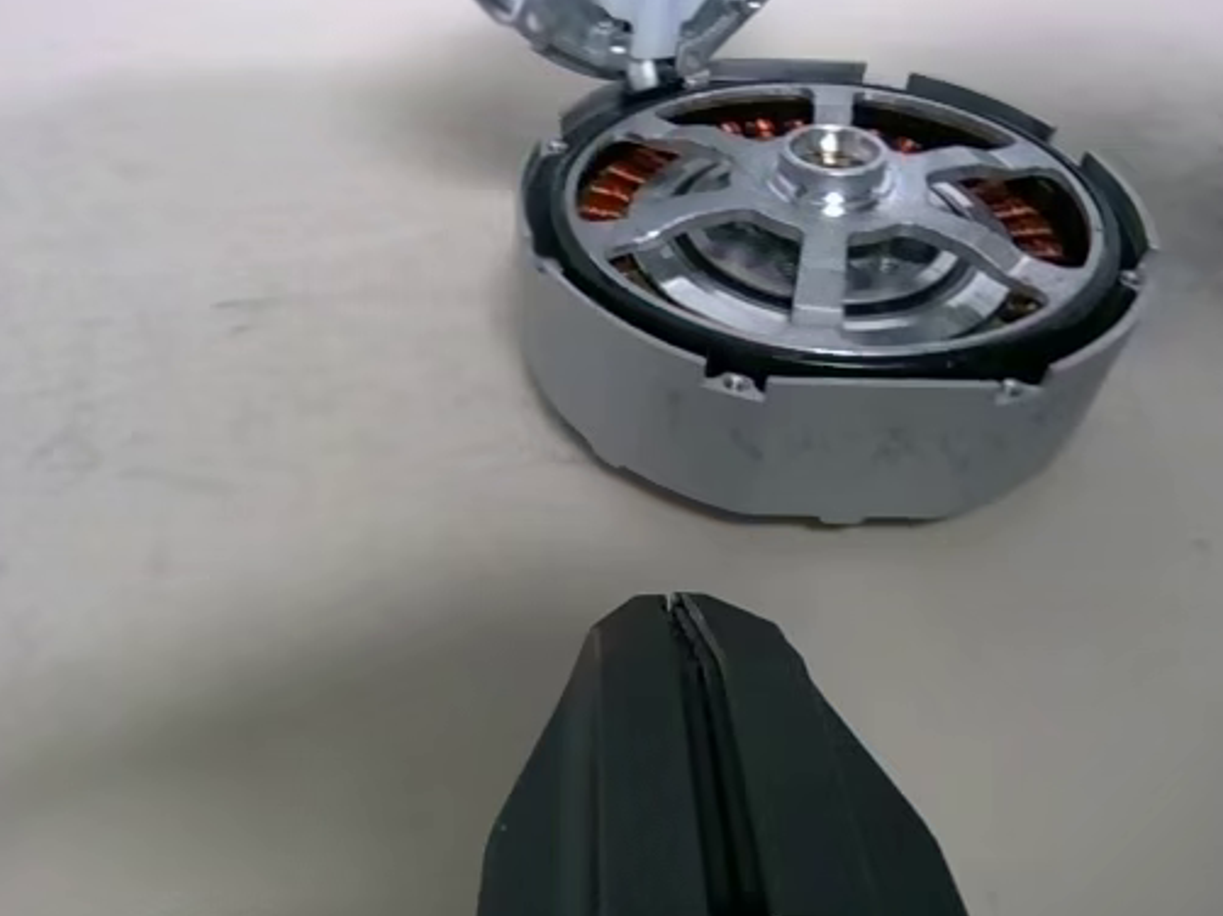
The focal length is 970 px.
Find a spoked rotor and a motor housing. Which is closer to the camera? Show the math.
Spoked rotor: at (834, 213), depth: about 14.5 cm
Motor housing: at (810, 422), depth: about 11.9 cm
Comparison: 11.9 < 14.5
Closer: motor housing
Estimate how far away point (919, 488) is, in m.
0.13
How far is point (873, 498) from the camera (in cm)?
12.9
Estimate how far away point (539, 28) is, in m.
0.15
